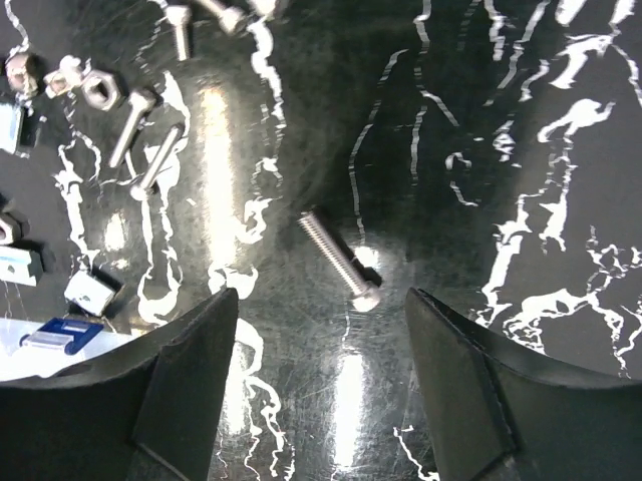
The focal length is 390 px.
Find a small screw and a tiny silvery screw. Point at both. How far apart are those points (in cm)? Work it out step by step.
Small screw: at (141, 99), depth ≈ 14.8 cm
Tiny silvery screw: at (366, 293), depth ≈ 16.7 cm
Difference in the image plane ≈ 11.5 cm
Depth difference = 16.7 − 14.8 = 1.9 cm
Distance = √(difference in the image plane² + depth difference²) = √(11.5² + 1.9²) = 11.7 cm
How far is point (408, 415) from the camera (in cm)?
20.6
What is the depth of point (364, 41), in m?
0.13
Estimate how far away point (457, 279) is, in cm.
16.8
